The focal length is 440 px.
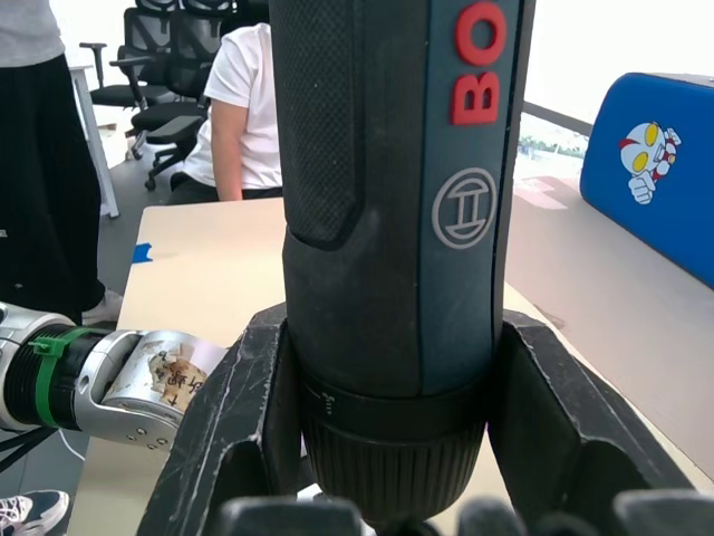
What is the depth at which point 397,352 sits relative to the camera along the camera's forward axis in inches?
2.54

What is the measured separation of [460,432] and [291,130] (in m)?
0.056

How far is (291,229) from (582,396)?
0.048 metres

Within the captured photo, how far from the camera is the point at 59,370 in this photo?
22.8cm

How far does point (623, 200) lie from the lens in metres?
0.596

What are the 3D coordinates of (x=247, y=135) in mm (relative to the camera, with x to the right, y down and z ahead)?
(-293, -333, 1147)

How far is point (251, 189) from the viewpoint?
121.2 cm

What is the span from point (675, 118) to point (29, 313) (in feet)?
2.180

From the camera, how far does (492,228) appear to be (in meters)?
0.063

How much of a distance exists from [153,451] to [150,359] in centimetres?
9.8

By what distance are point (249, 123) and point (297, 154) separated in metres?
1.157

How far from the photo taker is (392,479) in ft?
0.249

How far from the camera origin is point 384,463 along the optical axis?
0.074 m

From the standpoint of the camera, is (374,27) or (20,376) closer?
(374,27)

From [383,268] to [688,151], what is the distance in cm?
59.3

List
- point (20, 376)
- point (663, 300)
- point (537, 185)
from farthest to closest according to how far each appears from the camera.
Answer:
point (537, 185) > point (663, 300) > point (20, 376)

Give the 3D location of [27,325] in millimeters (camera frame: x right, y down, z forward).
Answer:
(-187, 35, 244)

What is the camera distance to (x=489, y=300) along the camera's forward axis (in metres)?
0.068

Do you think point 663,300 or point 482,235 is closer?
point 482,235

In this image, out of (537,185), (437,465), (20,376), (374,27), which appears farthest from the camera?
(537,185)

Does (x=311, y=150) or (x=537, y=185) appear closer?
(x=311, y=150)

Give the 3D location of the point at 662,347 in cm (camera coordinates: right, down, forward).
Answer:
(26.9, 7.5, 38.6)

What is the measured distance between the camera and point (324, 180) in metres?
0.060
